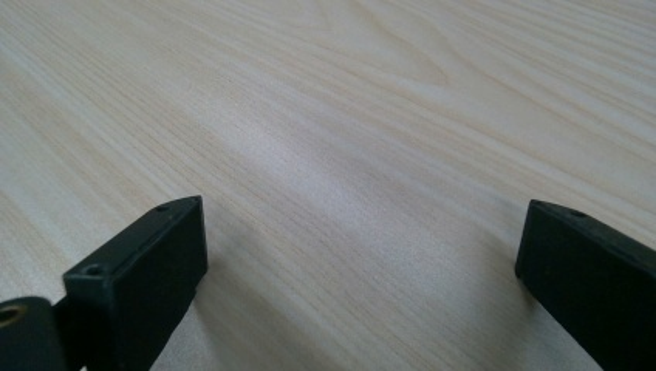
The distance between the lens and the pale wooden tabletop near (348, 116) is 5.0 inches.
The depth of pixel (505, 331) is 3.6 inches.
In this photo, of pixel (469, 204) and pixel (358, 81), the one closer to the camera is pixel (469, 204).
